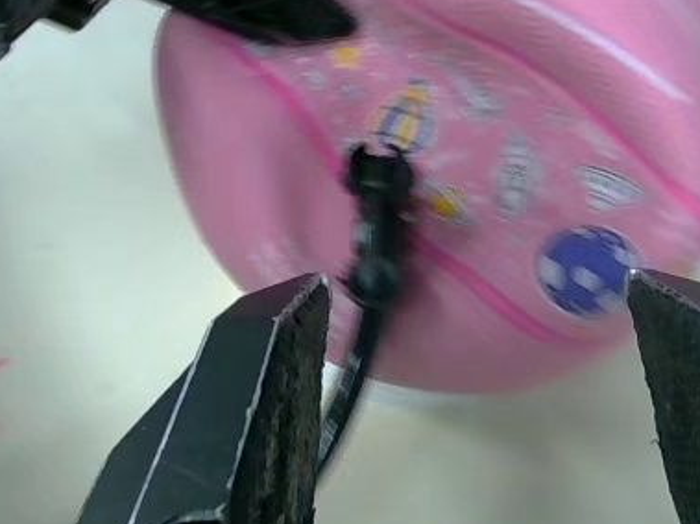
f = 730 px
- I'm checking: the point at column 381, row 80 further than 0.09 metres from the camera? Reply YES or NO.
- YES
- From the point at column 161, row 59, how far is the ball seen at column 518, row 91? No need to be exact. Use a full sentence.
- Between the point at column 161, row 59 and the ball seen at column 518, row 91, the distance is 0.10 metres.
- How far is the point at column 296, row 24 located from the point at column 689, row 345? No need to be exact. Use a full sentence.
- The actual distance between the point at column 296, row 24 and the point at column 689, row 345 is close to 0.15 metres.
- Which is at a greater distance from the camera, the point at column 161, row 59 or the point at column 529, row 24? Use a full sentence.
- Comparing the point at column 161, row 59 with the point at column 529, row 24, the object at greater depth is the point at column 161, row 59.
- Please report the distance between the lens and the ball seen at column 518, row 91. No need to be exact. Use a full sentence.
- The ball seen at column 518, row 91 has a depth from the camera of 0.18 metres.
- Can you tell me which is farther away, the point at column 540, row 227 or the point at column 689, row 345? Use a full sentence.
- Between the point at column 540, row 227 and the point at column 689, row 345, the greater distance from the camera belongs to the point at column 540, row 227.
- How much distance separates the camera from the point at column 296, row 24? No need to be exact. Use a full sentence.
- Looking through the camera, the point at column 296, row 24 is about 0.19 metres away.
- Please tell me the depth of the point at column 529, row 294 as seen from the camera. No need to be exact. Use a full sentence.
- The point at column 529, row 294 appears at a camera distance of 0.19 metres.
